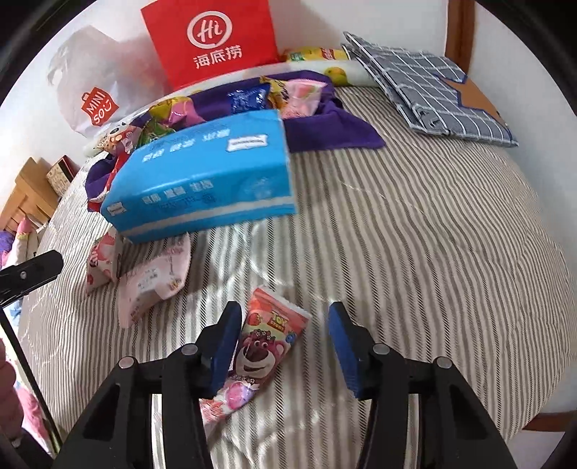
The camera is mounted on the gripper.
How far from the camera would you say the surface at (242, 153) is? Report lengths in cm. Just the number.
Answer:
12.9
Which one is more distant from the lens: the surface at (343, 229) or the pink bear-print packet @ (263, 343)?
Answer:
surface at (343, 229)
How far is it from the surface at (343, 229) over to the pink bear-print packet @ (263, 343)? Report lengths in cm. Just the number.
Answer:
9.8
